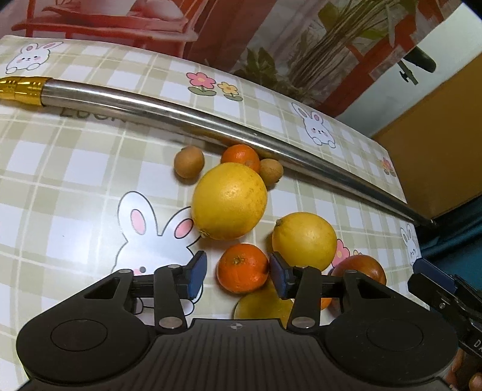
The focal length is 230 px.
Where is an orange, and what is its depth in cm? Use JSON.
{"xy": [243, 266], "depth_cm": 15.4}
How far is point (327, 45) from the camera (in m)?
0.416
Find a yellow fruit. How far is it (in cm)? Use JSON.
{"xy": [230, 198], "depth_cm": 15.1}
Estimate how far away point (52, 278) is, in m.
0.111
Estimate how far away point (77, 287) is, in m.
0.119
